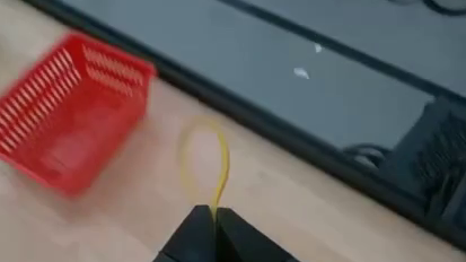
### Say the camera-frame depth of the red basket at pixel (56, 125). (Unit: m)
Around 0.387 m.

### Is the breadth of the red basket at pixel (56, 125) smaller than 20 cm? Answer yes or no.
yes

